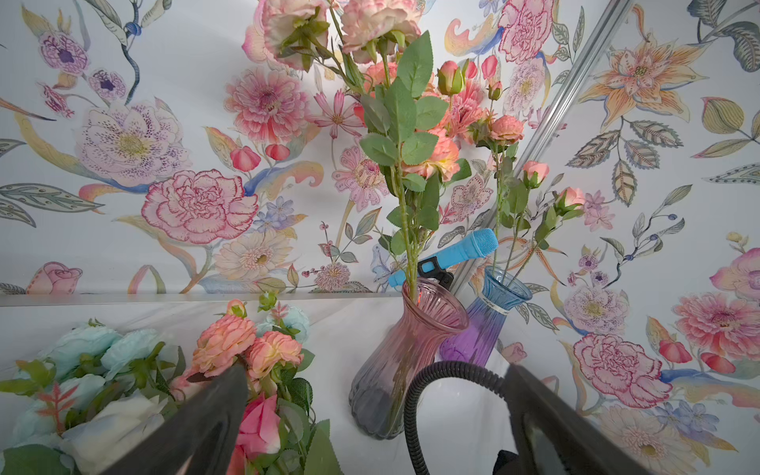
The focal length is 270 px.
[request] Estimate the straight-line distance from the gripper tips to the blue microphone. A rough figure will do. Spell it out.
[reply] Four hundred twenty-two millimetres.
[request] How far to the side of the end effector does the ribbed pink vase at pixel (434, 320) lie? A rough figure will do. Spell it out.
[reply] Sixty-nine millimetres right.
[request] Could you tell me how far to the left or right the pink bud at pixel (246, 159) is from the fingers? A rough figure will do. Spell it out.
[reply] Two hundred thirteen millimetres left.
[request] So how far away from us is the ribbed pink vase at pixel (434, 320) in this picture? A rough figure will do. Spell it out.
[reply] Three hundred nineteen millimetres.
[request] Along the gripper's forward direction, how far do the fingertips have left to the pink bud at pixel (246, 159)? A rough figure will do. Spell it out.
[reply] Three hundred seventy-nine millimetres.
